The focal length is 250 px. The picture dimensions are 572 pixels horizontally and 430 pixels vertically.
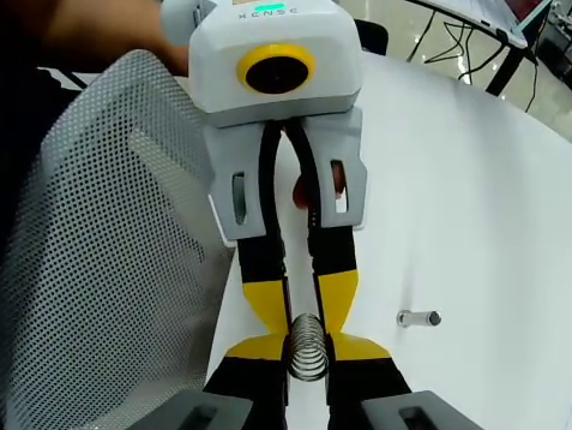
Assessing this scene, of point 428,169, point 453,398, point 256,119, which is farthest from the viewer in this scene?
point 428,169

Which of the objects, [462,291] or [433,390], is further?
[462,291]

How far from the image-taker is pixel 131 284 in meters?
0.172

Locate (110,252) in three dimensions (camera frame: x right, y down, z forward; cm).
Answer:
(-12.8, 2.6, 15.2)

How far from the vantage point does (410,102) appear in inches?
11.86

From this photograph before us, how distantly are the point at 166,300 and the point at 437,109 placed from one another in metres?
0.410

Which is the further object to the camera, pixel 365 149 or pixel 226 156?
pixel 365 149

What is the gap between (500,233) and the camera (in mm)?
220

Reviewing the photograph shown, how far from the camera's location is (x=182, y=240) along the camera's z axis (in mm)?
223

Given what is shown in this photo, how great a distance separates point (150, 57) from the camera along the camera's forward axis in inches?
5.09

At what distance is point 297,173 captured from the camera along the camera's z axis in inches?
10.40

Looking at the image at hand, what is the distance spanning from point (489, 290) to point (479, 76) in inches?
79.67

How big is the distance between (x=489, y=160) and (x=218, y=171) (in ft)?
1.132

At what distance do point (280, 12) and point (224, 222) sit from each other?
0.094 metres

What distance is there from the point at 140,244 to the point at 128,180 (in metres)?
0.053

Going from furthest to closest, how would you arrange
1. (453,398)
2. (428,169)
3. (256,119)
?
1. (428,169)
2. (453,398)
3. (256,119)

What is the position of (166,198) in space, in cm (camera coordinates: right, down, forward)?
(-10.1, -1.4, 19.7)

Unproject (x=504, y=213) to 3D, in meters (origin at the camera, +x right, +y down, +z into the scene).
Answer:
(0.270, -0.006, 0.229)

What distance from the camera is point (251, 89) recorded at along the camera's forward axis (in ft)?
0.274

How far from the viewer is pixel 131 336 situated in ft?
0.551

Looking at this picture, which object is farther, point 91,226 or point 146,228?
point 146,228

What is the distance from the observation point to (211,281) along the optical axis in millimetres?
266

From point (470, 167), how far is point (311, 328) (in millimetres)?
286
